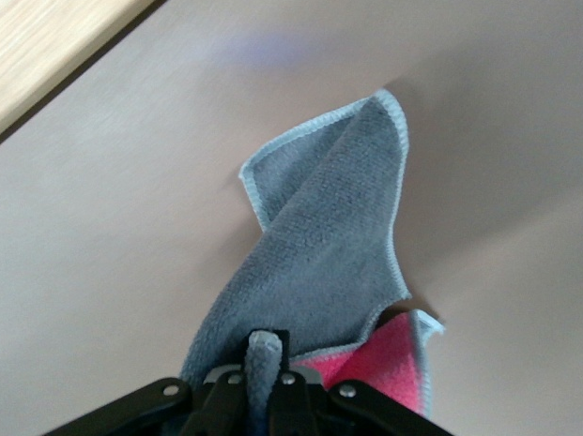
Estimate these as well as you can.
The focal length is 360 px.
Input: Tell me the distance from the viewpoint to the cloth at 327,228. Report lengths in m.
Output: 0.155
Input: Quick check: how far is the cloth at 327,228 from the point at 452,71? Report lengths in m.
Output: 0.097
Input: Has the point at 506,204 got more than 0.4 m of space between it and the camera?
Output: No.
Input: i need the depth for the point at 121,211
Report lengths in m.
Output: 0.192
Input: Can you tell me whether the point at 195,421 or the point at 452,71 is closer to the camera?
Output: point at 195,421
Input: Estimate depth: the point at 299,265. Report lengths in m.
Output: 0.153
